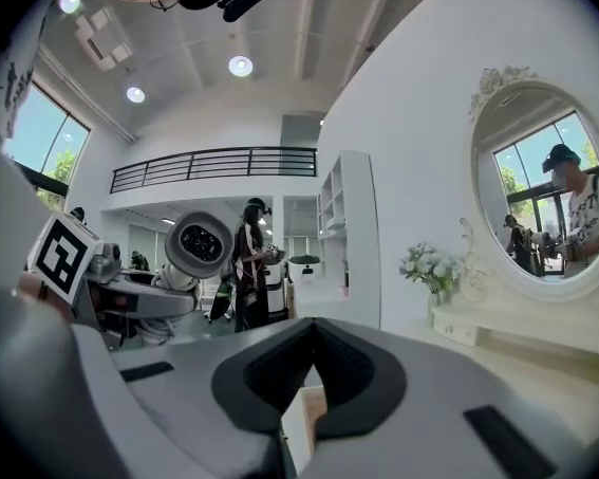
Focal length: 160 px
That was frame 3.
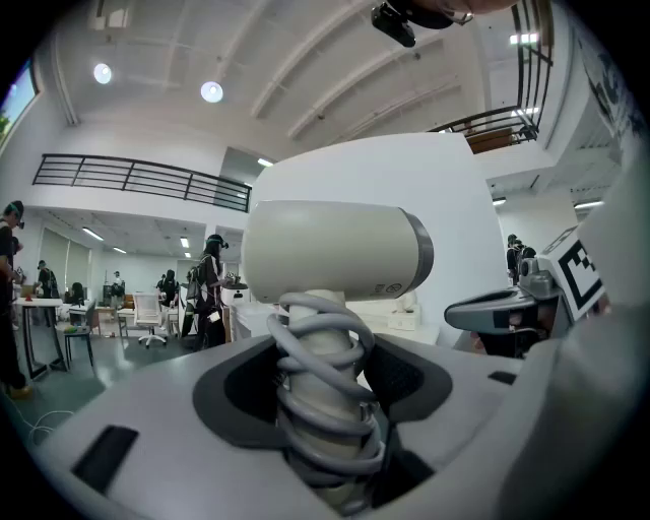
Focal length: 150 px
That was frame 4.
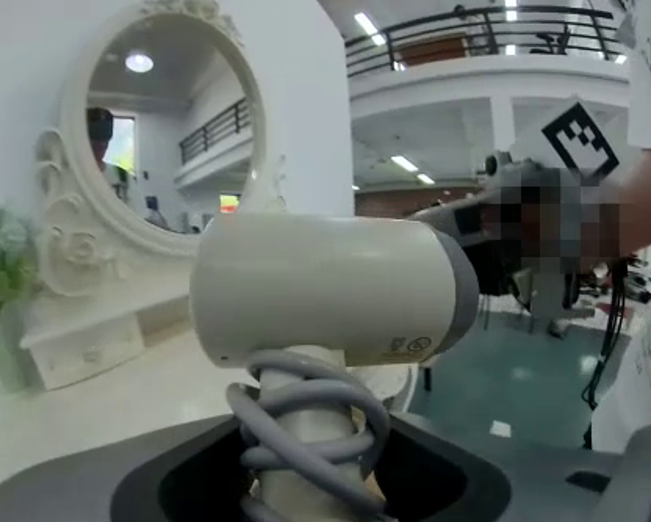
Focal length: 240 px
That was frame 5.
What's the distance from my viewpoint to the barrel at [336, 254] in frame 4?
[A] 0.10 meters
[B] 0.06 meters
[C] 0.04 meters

A

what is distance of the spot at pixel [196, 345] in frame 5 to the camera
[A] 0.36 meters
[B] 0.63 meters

A

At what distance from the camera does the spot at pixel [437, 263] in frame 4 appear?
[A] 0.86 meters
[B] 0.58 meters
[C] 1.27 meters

A

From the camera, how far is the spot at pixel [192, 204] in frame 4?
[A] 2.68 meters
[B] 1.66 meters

A

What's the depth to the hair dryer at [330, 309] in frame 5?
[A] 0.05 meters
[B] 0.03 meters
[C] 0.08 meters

C

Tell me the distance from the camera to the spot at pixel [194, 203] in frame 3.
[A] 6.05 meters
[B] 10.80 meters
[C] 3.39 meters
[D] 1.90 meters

C

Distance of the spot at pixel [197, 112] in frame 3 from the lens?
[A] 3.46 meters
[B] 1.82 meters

A

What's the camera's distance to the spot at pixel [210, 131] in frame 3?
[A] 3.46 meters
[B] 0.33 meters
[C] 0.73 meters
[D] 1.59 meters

A

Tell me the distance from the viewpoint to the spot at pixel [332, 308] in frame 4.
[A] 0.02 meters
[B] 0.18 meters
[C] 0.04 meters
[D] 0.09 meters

D

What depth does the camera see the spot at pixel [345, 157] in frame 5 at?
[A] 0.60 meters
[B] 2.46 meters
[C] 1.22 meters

C

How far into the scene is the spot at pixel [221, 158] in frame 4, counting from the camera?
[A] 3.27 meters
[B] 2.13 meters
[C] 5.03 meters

A

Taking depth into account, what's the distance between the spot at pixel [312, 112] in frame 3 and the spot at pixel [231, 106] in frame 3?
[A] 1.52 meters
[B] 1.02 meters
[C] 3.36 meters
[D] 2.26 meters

D

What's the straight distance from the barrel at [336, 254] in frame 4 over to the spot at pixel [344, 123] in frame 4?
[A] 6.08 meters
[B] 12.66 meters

A

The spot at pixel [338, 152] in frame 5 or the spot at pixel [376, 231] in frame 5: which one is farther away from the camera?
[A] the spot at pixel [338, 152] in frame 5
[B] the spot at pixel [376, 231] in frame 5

A

